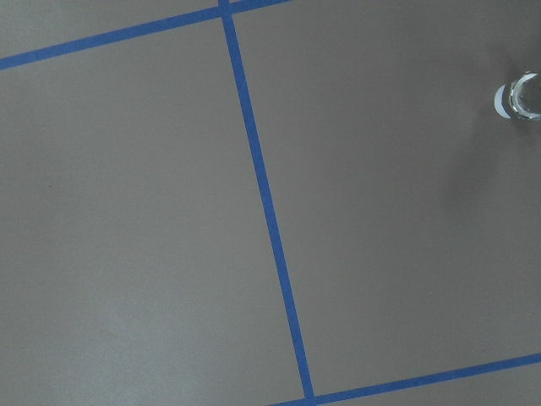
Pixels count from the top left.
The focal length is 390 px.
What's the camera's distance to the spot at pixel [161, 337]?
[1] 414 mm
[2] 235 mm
1
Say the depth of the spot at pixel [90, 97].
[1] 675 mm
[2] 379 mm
2
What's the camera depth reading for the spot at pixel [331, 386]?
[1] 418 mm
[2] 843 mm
1
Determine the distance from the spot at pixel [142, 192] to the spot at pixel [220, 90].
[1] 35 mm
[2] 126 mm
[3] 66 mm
2
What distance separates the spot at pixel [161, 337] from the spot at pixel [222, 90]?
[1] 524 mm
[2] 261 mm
2
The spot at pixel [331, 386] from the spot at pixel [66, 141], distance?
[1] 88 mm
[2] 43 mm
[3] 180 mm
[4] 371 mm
4
